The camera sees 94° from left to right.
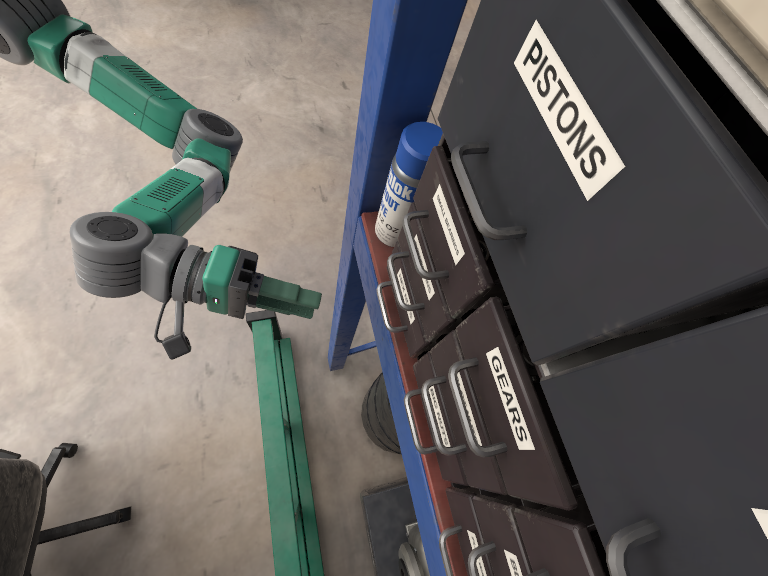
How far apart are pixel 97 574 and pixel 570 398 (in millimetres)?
1980

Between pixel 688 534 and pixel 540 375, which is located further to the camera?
pixel 540 375

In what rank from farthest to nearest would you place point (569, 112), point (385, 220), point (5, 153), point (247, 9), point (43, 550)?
point (247, 9) → point (5, 153) → point (43, 550) → point (385, 220) → point (569, 112)

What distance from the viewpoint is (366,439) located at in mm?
1742

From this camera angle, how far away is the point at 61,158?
2.070m

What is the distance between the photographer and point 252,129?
2394mm

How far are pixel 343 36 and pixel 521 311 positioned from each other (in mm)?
3436

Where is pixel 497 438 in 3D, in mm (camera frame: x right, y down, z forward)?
(94, 125, 299)

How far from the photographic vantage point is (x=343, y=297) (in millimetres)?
953

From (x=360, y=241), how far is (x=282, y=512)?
3.527ft

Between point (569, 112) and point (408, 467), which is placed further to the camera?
point (408, 467)

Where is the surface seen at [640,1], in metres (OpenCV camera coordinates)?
(0.181, -0.202, 0.254)

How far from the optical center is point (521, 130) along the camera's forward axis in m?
0.216

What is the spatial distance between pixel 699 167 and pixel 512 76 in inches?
4.99

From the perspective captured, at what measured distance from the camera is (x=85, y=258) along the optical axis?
371 mm

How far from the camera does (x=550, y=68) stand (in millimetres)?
187

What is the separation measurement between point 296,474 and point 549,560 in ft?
5.285

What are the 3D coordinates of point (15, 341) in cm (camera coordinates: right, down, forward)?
(-169.5, 24.6, 165.6)

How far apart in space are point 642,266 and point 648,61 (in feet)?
0.265

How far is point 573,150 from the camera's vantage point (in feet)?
0.592

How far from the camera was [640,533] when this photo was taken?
0.536 feet

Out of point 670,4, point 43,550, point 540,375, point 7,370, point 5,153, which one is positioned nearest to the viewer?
point 670,4

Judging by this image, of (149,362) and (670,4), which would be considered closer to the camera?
(670,4)
